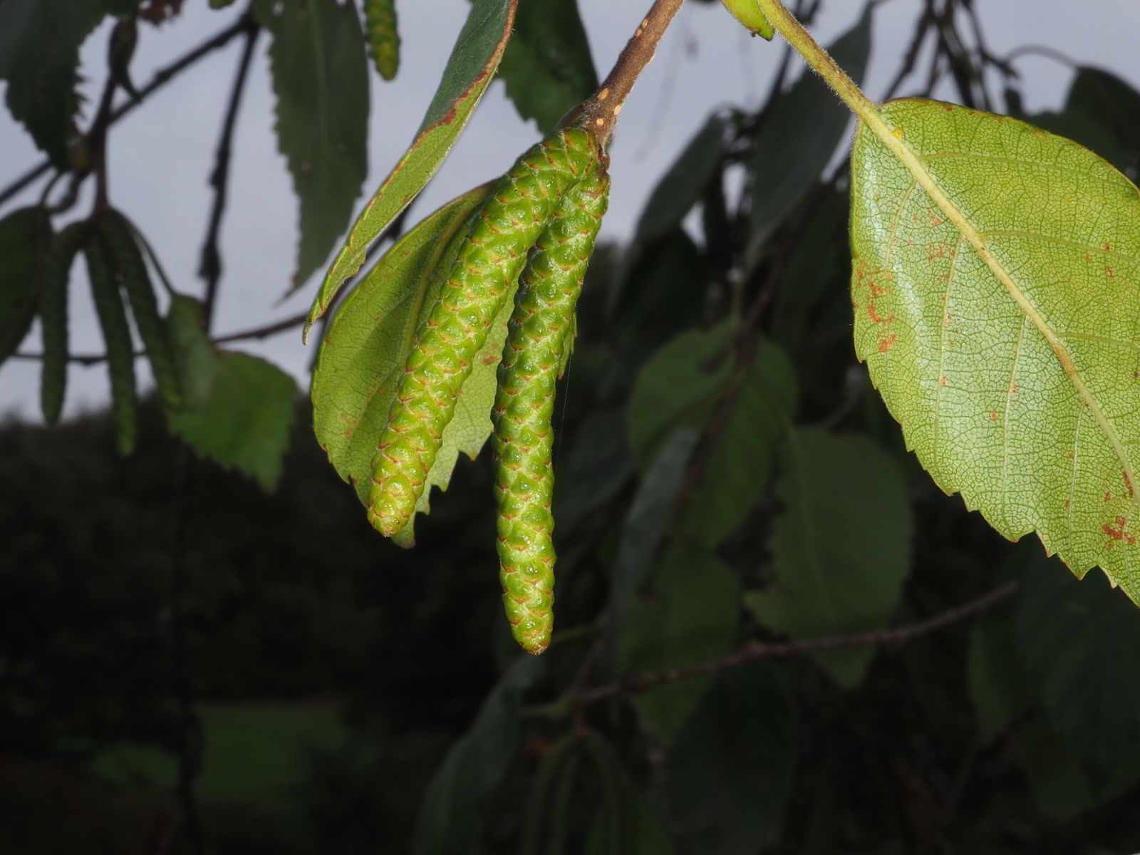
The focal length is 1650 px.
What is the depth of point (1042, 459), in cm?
10.1
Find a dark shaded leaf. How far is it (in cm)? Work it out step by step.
Position in the image: (836, 546)
Edges: (836, 681), (845, 437)
Apparent span = sqrt((845 - 836)**2 + (681 - 437)**2) = 244 px
Actual span ~ 3.2 cm
Depth = focal length * actual span / apparent span = 1650 * 3.2 / 244 = 21.6 cm
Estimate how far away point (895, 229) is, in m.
0.102
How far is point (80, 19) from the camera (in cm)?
14.0
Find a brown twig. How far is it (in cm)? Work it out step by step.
Position in the image: (799, 647)
Edges: (577, 698), (1014, 588)
Apparent span = sqrt((1014 - 577)**2 + (698 - 588)**2) = 451 px
Actual span ~ 4.7 cm
Depth = focal length * actual span / apparent span = 1650 * 4.7 / 451 = 17.2 cm
